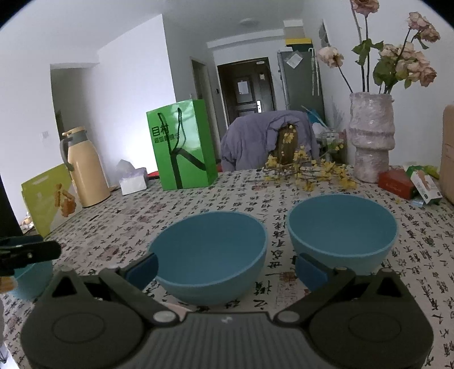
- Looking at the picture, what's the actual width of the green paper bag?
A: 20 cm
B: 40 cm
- A
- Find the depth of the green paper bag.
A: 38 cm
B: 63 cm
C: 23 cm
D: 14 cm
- B
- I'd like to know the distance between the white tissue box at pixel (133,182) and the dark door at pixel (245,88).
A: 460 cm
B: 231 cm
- A
